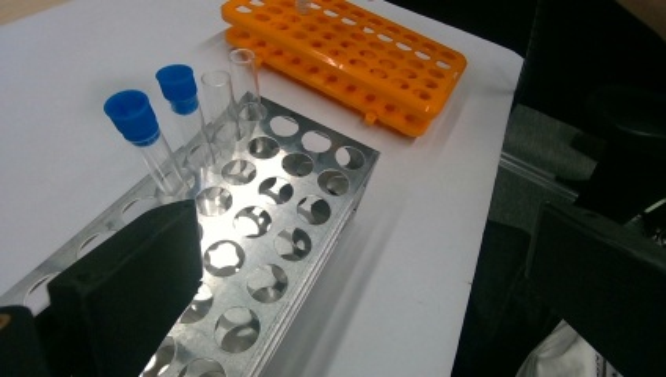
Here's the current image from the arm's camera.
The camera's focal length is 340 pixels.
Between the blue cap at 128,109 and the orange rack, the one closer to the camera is the blue cap.
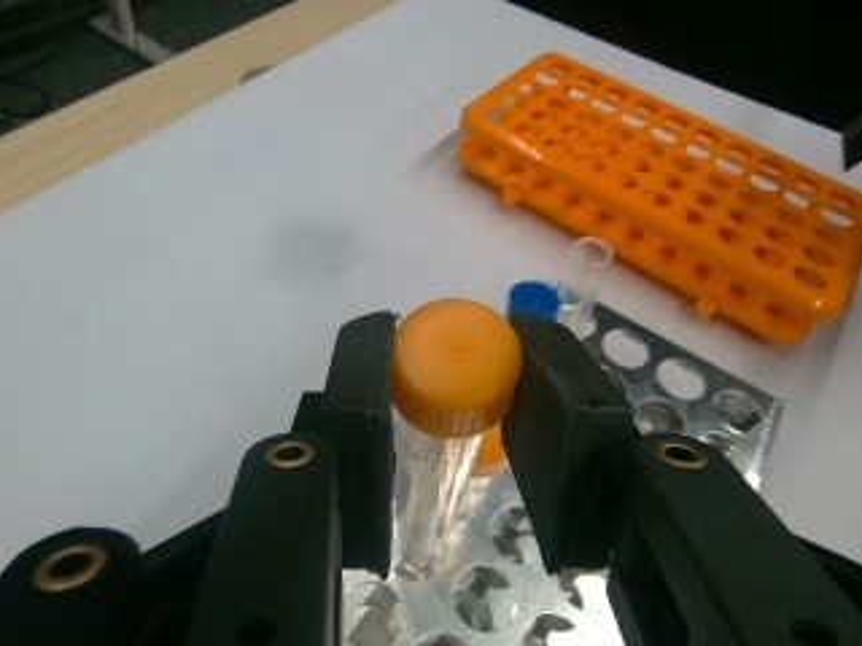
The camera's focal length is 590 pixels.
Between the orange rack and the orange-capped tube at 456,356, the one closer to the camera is the orange-capped tube.
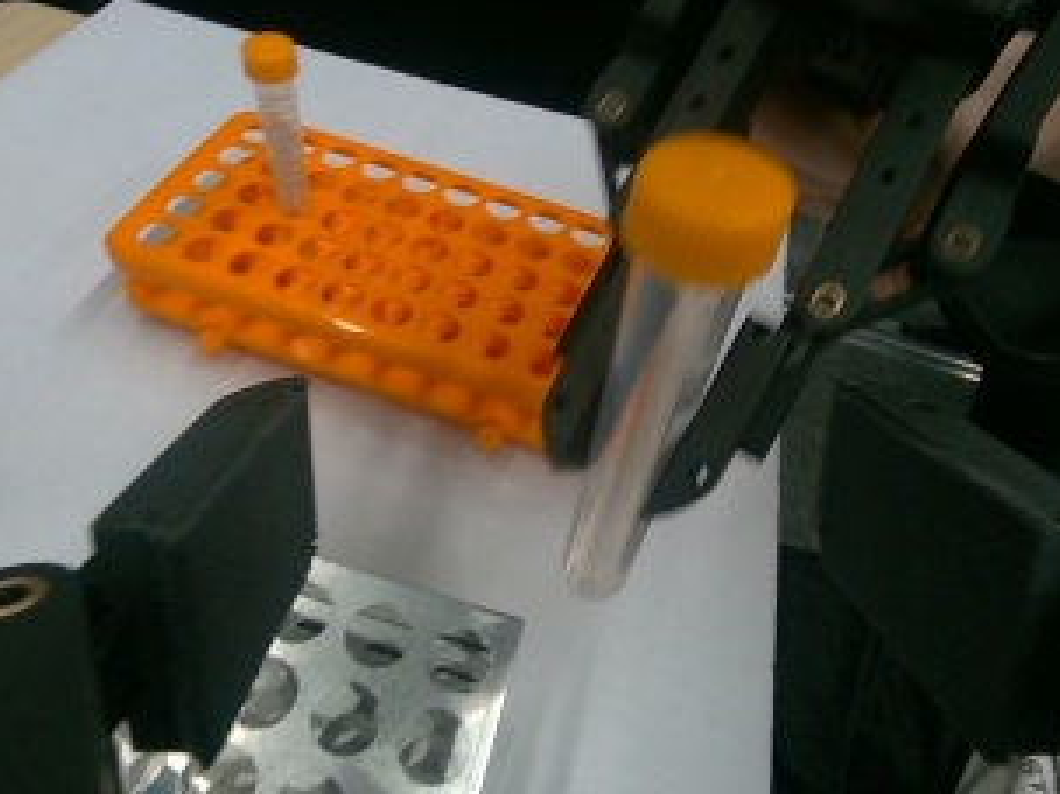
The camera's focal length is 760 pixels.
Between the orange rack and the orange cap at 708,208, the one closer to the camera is the orange cap.
